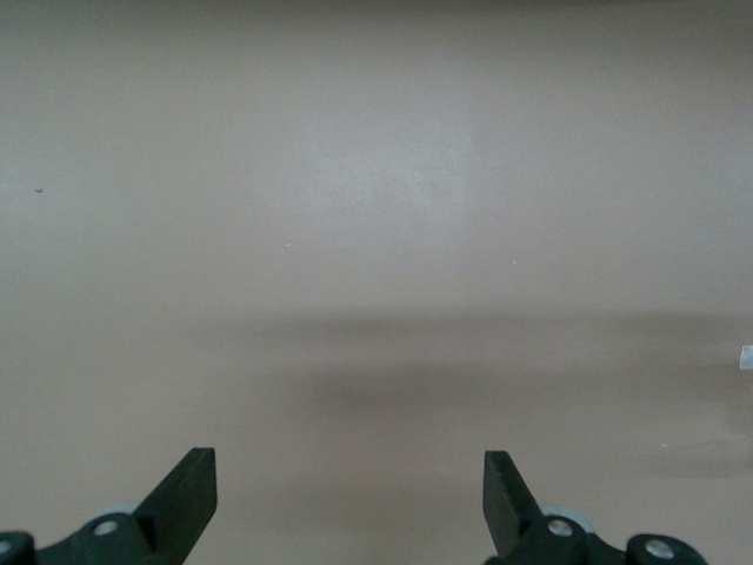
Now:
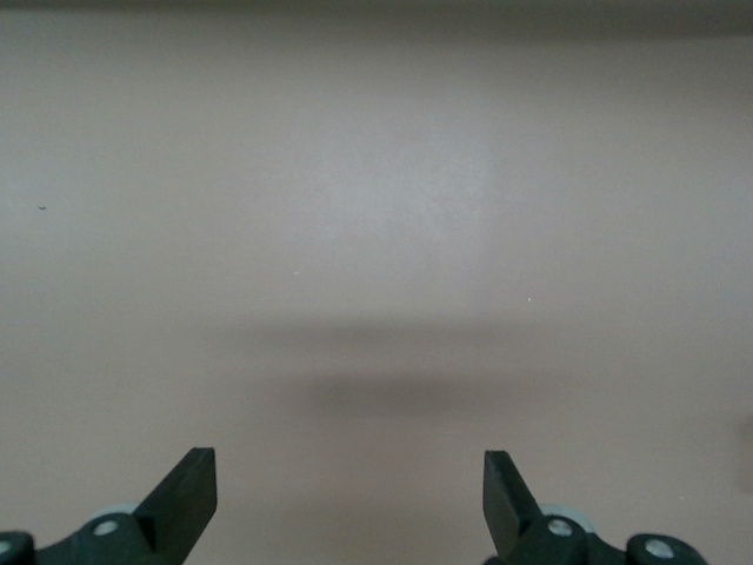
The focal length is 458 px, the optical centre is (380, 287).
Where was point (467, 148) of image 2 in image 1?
[450, 117]
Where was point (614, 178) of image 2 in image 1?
[593, 140]
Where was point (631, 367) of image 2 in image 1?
[614, 324]
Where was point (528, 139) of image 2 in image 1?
[509, 105]
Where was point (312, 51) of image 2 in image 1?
[295, 26]
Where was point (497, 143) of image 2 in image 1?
[478, 110]
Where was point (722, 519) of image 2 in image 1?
[703, 464]
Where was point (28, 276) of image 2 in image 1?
[30, 257]
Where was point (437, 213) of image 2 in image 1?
[422, 181]
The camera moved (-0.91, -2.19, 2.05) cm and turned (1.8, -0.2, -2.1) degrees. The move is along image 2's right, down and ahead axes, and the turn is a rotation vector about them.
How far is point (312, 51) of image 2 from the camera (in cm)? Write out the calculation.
Same point in image 1: (295, 26)
Lens distortion: small
Corrected for the turn = (295, 26) rotated by (-1.8, 0.2, 2.1) degrees = (307, 42)
Disparity in y = 42 - 51 = -9 px, too small to triangulate
Depth by eye ≈ 51.7 cm
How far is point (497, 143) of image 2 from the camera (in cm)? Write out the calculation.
Same point in image 1: (478, 110)
Lens distortion: small
Corrected for the turn = (478, 110) rotated by (-1.8, 0.2, 2.1) degrees = (485, 130)
Disparity in y = 130 - 143 = -13 px
Pixels from centre = 130 - 287 = -157 px
Depth = (focal length * move down - pixels from centre * move ahead) / disparity = (458 * (-2.19) - (-157) * 2.05) / (-13) = (-1003.02 - (-321.85)) / (-13) = -681.17 / (-13) = 52.4 cm
